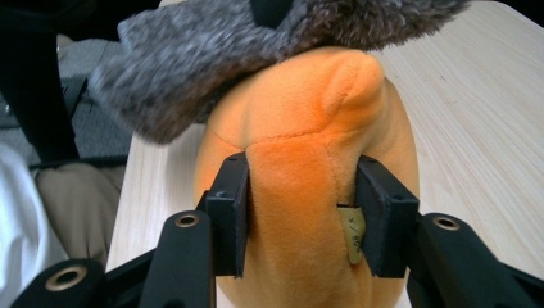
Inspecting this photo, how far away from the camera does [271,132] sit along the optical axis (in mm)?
88

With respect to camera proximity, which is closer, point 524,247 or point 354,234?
point 354,234

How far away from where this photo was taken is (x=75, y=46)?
1.449 meters

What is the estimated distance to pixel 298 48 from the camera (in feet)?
0.351

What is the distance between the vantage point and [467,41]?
0.403m

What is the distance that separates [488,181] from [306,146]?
0.236 m

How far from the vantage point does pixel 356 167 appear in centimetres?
9.1

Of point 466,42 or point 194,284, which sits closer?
point 194,284

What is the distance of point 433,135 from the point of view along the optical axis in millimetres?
271

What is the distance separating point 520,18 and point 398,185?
0.602m

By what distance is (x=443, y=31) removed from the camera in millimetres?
417

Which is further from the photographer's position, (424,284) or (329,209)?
(329,209)

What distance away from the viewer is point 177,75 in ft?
0.395

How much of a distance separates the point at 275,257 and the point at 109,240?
0.820ft

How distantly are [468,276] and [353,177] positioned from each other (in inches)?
1.70

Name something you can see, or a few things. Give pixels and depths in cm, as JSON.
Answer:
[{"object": "grey cloth", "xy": [257, 44], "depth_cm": 10.9}, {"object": "orange plush toy", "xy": [308, 121], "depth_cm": 9.0}, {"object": "small sewn-in label", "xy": [352, 234], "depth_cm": 8.5}]

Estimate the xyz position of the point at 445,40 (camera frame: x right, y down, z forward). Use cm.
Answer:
(25.1, -16.4, 40.0)

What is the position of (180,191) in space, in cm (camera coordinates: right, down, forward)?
(-6.9, 2.9, 21.0)
